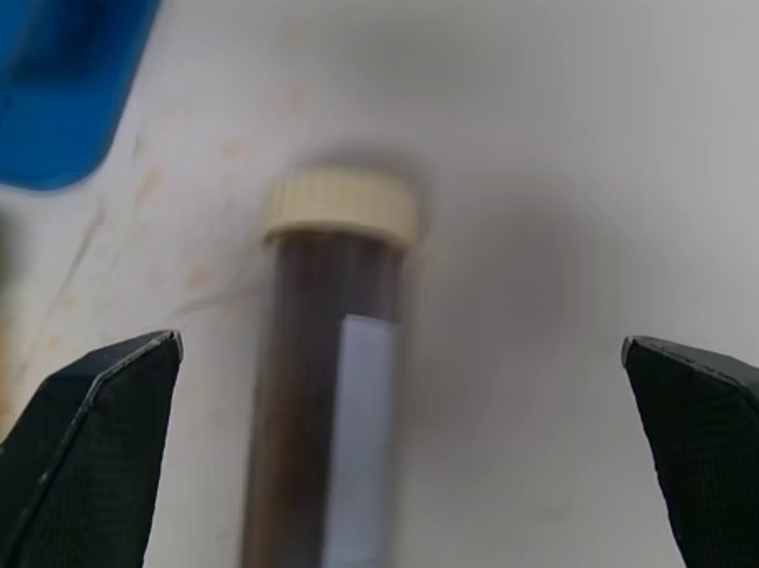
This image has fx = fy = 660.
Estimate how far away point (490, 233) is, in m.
0.165
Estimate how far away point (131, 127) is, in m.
0.178
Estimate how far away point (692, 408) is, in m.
0.082
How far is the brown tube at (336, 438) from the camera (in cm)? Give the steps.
Actual size: about 3.0 cm
Opposite edges: (253, 433), (395, 443)
Size in the image = sqrt((395 - 253)^2 + (443 - 433)^2) = 142 px
Depth = focal length * actual size / size in the image = 660 * 3.0 / 142 = 13.9 cm
